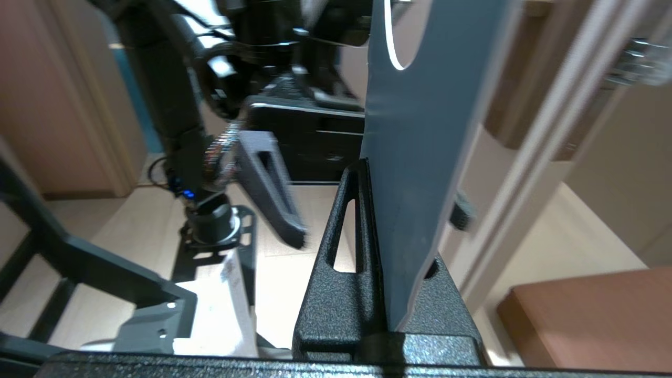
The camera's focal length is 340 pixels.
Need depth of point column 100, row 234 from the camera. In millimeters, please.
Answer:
Approximately 1343 millimeters
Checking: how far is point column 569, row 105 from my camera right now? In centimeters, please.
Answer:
Approximately 31.8 centimeters
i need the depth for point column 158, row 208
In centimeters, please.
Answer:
Approximately 143.3 centimeters
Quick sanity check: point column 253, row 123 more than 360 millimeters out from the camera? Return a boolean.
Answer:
False
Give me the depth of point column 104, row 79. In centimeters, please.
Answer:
Approximately 132.2 centimeters
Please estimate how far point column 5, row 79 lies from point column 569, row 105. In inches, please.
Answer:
Approximately 64.6 inches
